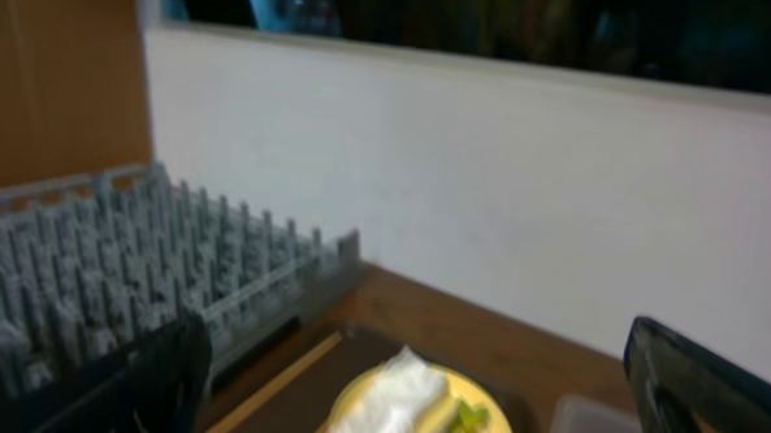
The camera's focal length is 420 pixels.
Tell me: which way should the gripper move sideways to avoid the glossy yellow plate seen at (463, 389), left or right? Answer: left
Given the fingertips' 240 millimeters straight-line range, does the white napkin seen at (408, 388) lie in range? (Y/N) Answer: N.
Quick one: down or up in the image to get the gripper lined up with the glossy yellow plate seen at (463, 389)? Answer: down
